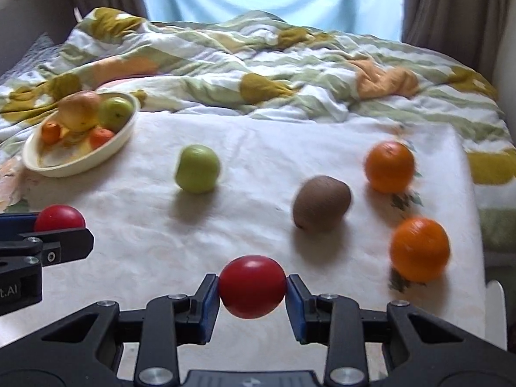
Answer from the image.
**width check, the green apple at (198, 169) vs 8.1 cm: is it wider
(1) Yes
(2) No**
(2) No

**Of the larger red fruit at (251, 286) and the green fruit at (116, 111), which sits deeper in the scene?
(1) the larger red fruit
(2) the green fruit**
(2) the green fruit

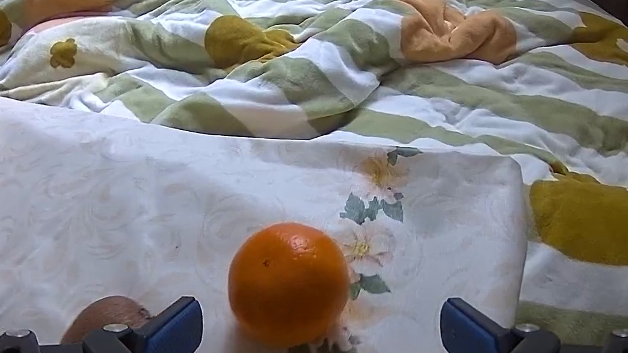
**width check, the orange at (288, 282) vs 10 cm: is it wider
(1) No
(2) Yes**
(1) No

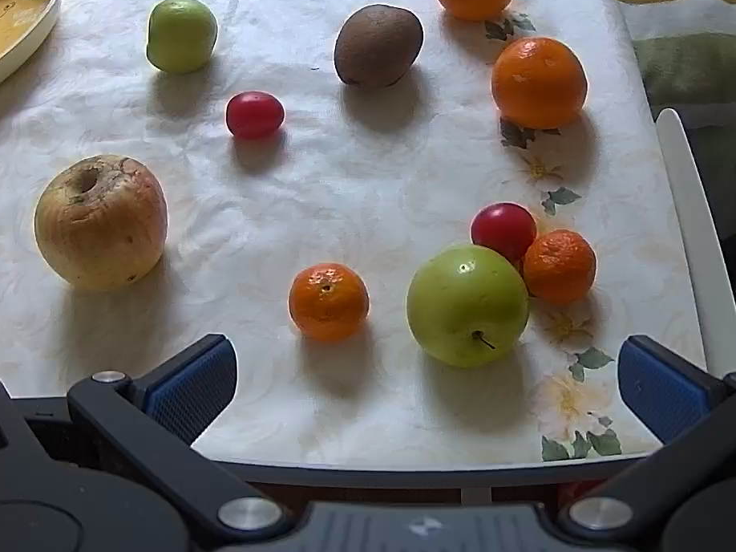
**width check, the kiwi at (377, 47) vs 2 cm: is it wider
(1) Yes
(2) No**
(1) Yes

